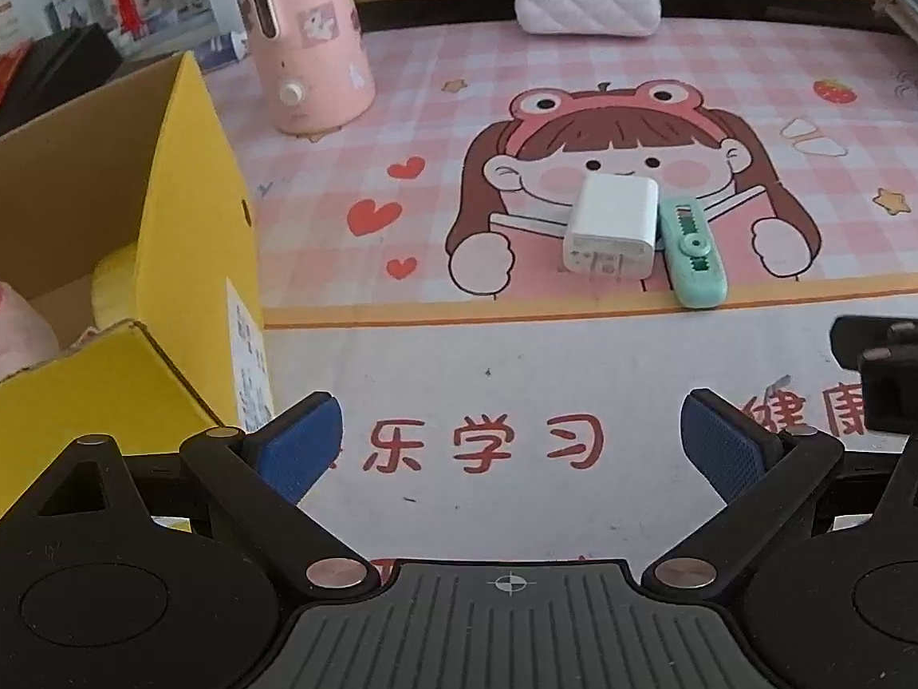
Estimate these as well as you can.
the pink humidifier is the destination; in depth from the camera, the open yellow cardboard box seen at [193, 215] goes farther
Since the white plug charger won't move, the open yellow cardboard box seen at [193, 215] must go to the right in the image to meet it.
For the mint green correction-tape case seen at [693, 257] to get to the pink humidifier, it must be dragged across the image to the left.
Vertical direction in the photo, the mint green correction-tape case seen at [693, 257] to the pink humidifier: up.
Toward the open yellow cardboard box seen at [193, 215], the pink humidifier must move in the image in this vertical direction: down.
The way the white plug charger must go, vertically in the frame, to land at the pink humidifier is up.
